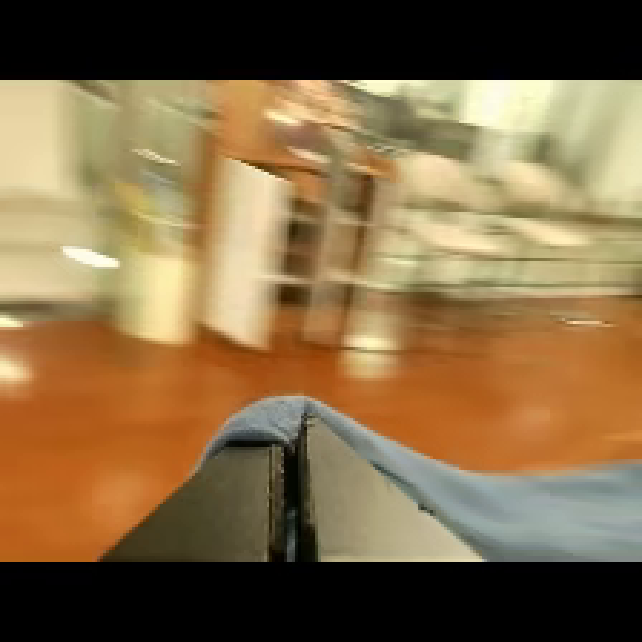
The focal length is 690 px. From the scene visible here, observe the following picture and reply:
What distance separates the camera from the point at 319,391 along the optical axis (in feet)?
4.789

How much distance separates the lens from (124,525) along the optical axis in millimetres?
975
